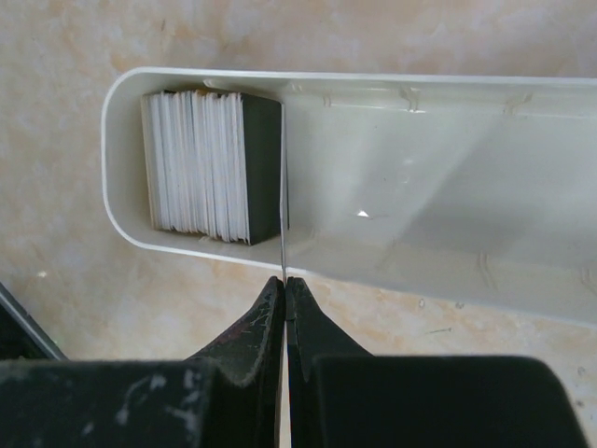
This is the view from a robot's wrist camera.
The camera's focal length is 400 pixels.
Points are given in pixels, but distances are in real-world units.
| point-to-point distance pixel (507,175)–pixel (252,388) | 0.24 m |
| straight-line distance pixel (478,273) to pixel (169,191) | 0.20 m |
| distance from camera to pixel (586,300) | 0.22 m |
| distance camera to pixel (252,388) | 0.04 m |
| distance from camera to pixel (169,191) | 0.25 m |
